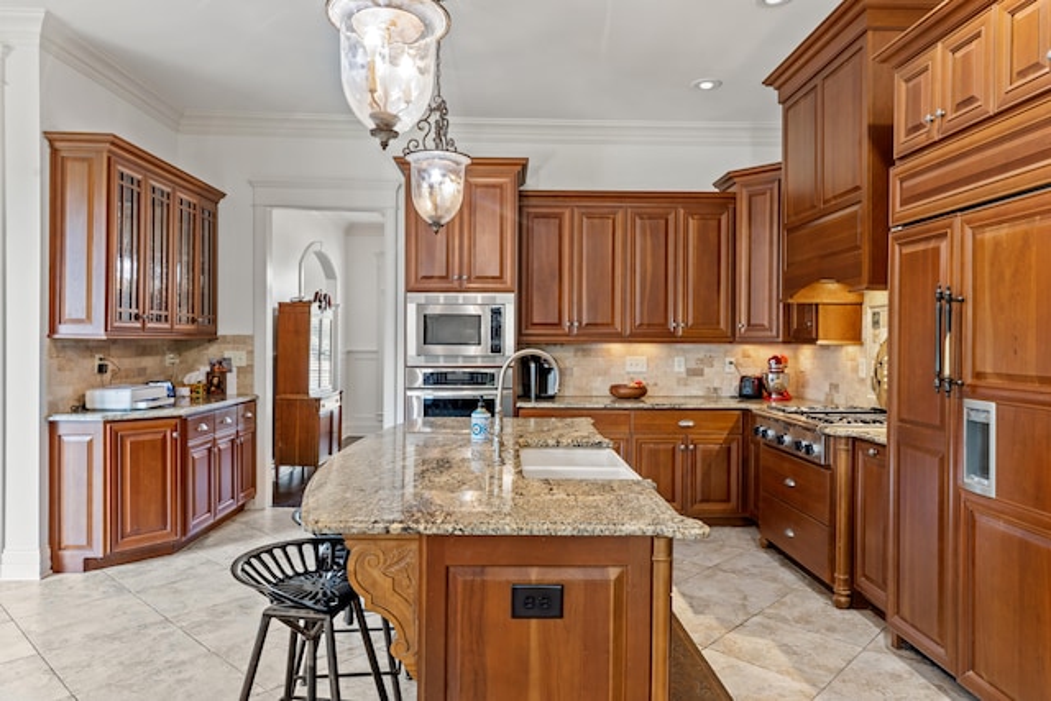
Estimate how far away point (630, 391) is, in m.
4.797
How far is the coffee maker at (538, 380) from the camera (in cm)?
491.0
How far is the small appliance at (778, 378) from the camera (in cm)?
477.9
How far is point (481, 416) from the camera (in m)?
2.697
